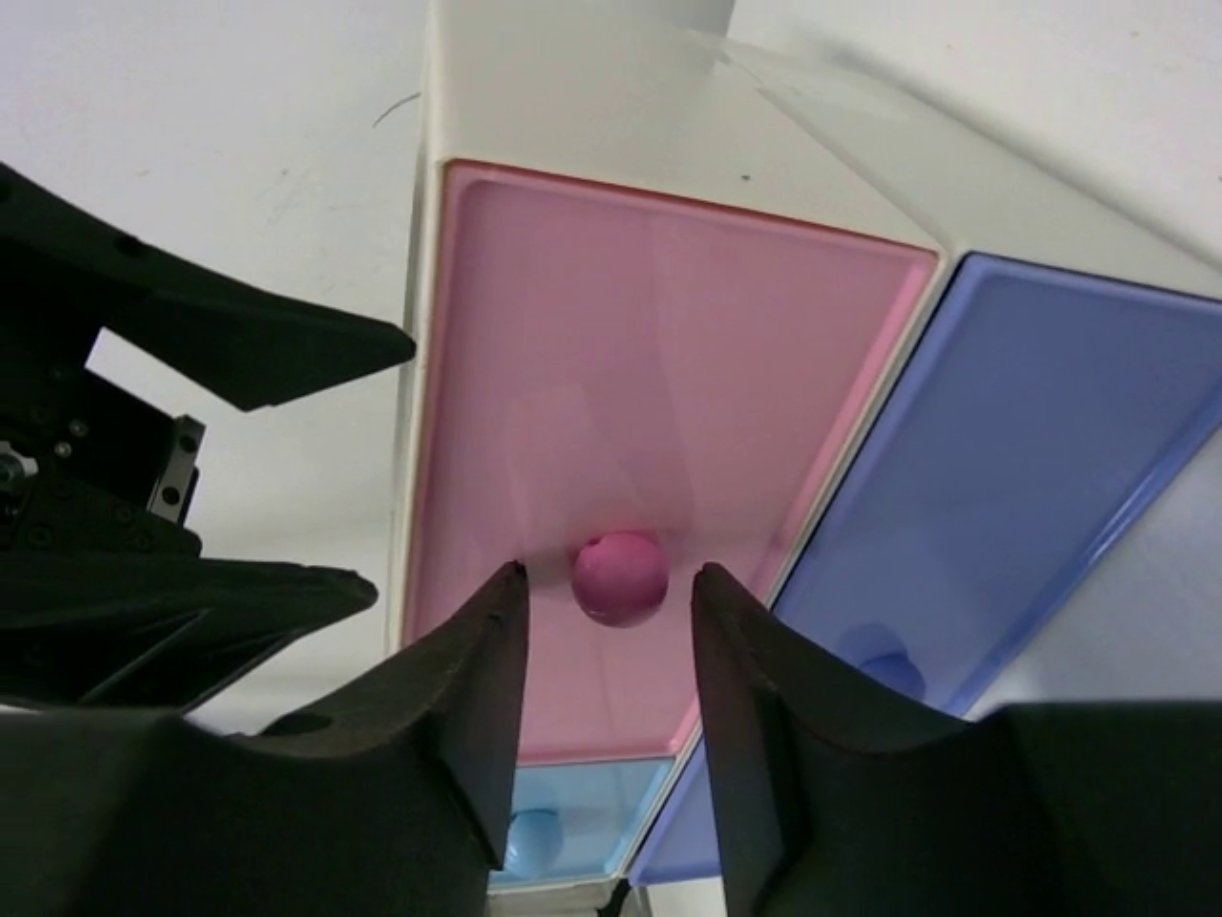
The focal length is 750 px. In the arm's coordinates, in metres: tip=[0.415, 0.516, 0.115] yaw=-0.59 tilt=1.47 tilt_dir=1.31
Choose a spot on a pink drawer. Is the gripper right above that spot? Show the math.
Pink drawer: pixel (655, 367)
Going straight down, the gripper lands at: (658, 580)
Gap right in the image ≈ 0.038 m
Gap up in the image ≈ 0.026 m
Image right, in the arm's axes = (cos(yaw), sin(yaw)) = (cos(-0.59), sin(-0.59)) = (0.831, -0.556)
Image up, in the arm's axes = (-sin(yaw), cos(yaw)) = (0.556, 0.831)
Move = gap right × image right + gap up × image up = 0.038 × (0.831, -0.556) + 0.026 × (0.556, 0.831) = (0.046, 0.000) m
New position = tip + move = (0.415, 0.516) + (0.046, 0.000) = (0.461, 0.516) m
Length of the move = √(0.046² + 0.000²) = 0.046 m
Lined up (within 0.02 m)? 0.046 ≥ 0.02, so no
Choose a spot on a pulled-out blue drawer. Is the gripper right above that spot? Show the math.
Pulled-out blue drawer: pixel (1054, 396)
Going straight down, the gripper lands at: (658, 580)
Gap right in the image ≈ 0.045 m
Gap up in the image ≈ 0.030 m
Image right, in the arm's axes = (cos(yaw), sin(yaw)) = (cos(-0.59), sin(-0.59)) = (0.831, -0.556)
Image up, in the arm's axes = (-sin(yaw), cos(yaw)) = (0.556, 0.831)
Move = gap right × image right + gap up × image up = 0.045 × (0.831, -0.556) + 0.030 × (0.556, 0.831) = (0.054, 0.000) m
New position = tip + move = (0.415, 0.516) + (0.054, 0.000) = (0.469, 0.516) m
Length of the move = √(0.054² + 0.000²) = 0.054 m
Lined up (within 0.02 m)? 0.054 ≥ 0.02, so no
